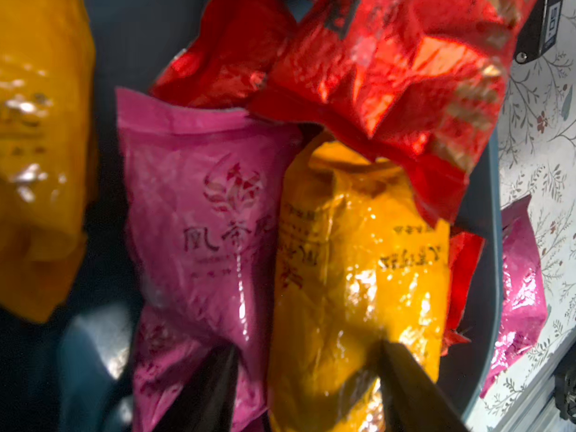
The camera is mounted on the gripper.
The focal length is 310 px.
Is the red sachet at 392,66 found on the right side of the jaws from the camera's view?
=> yes
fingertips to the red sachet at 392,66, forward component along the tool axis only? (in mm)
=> 10
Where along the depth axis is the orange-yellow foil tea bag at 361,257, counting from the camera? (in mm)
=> 80
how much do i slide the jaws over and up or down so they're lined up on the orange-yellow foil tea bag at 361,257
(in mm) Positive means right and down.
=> [+15, -36]
